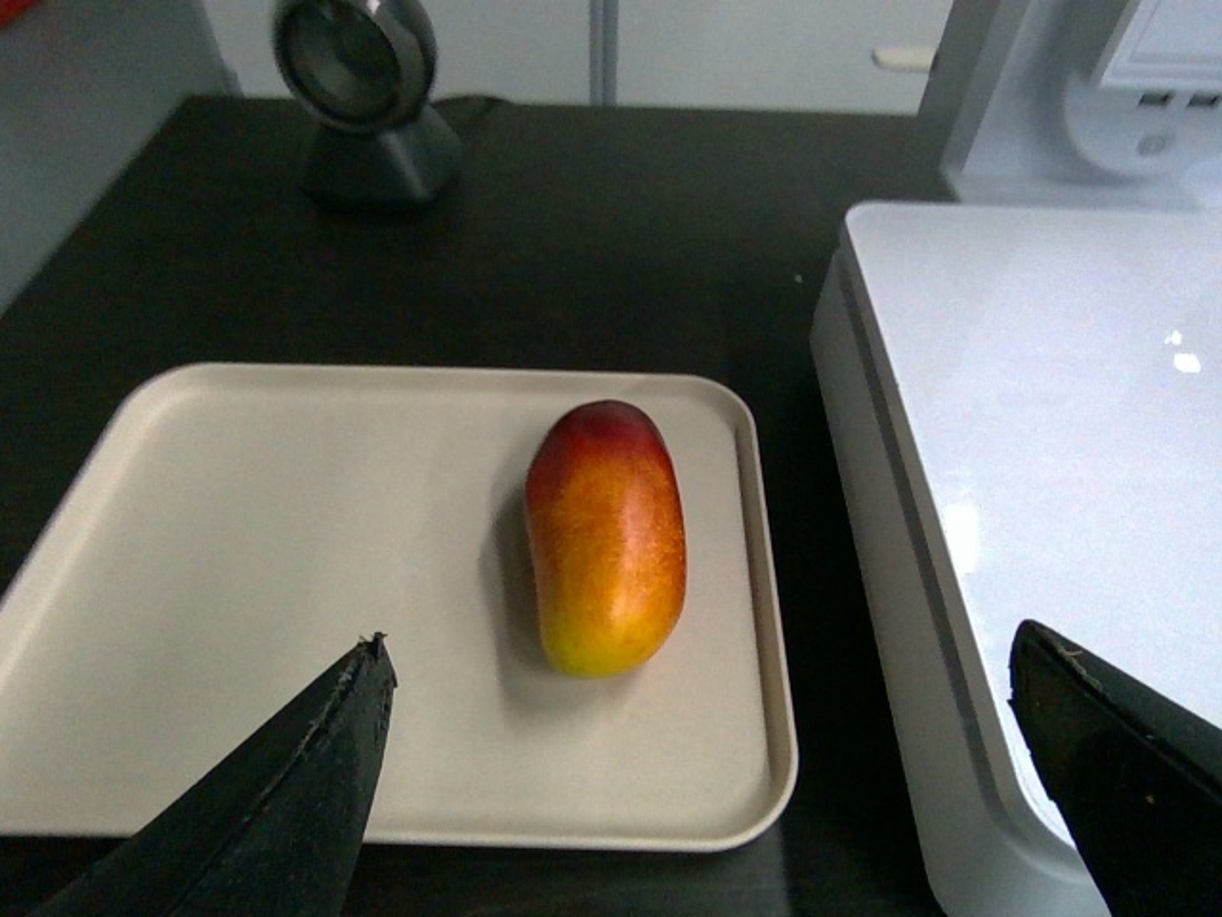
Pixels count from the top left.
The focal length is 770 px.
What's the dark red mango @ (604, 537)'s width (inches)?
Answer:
2.2 in
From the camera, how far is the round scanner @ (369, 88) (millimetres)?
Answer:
450 mm
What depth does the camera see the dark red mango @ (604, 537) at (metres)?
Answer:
0.268 m
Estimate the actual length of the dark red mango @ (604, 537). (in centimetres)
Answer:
10.7 cm
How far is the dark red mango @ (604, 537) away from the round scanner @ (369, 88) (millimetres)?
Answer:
340 mm
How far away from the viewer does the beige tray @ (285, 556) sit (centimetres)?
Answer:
32.2 cm
